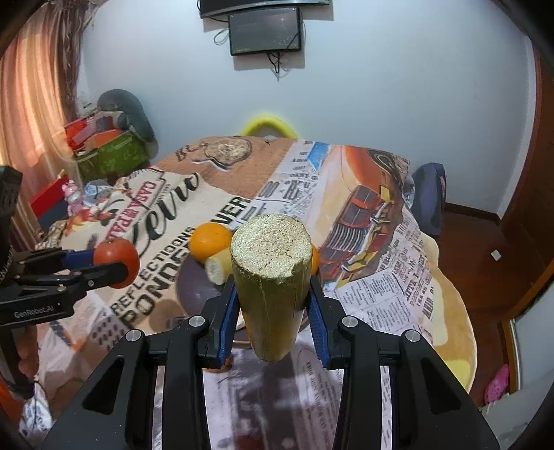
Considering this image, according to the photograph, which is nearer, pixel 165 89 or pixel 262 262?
pixel 262 262

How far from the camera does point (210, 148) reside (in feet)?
1.769

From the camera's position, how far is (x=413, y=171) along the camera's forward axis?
1.178 m

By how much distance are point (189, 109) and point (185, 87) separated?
165 mm

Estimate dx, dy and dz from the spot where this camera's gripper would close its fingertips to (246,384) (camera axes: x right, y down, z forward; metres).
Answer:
(-0.027, 0.127, 0.052)

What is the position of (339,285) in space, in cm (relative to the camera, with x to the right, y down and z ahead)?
(9.2, 7.5, 27.3)

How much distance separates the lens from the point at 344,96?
1002mm

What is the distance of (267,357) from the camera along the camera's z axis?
0.452 feet

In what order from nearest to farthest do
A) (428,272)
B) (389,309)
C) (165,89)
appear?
(389,309) → (428,272) → (165,89)

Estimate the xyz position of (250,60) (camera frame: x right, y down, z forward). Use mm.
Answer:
(-120, -985, 954)

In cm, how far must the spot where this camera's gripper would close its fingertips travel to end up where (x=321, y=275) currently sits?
17.1

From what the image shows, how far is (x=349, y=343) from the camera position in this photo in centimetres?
6.9

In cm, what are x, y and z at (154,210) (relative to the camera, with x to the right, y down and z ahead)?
(-22.8, -3.6, 37.6)

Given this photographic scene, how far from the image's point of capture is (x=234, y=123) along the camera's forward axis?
1.247 meters

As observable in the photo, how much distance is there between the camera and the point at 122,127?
1.154m

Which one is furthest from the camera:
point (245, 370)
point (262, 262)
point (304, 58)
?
point (304, 58)

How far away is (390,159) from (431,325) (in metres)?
0.444

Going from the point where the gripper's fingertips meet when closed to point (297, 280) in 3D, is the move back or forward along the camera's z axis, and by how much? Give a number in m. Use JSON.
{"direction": "back", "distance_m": 0.046}

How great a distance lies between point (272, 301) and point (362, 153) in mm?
520

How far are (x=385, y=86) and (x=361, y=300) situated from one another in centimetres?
123.4

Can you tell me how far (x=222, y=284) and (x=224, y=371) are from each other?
11.8cm

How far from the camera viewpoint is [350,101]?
1014 mm

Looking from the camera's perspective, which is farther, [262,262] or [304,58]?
[304,58]

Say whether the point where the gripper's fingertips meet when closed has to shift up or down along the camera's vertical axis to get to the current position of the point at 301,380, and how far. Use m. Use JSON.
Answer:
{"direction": "down", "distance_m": 0.124}

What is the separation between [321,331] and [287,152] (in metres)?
0.536

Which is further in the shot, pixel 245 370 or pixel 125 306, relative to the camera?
pixel 125 306

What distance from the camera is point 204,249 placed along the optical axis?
0.905 ft
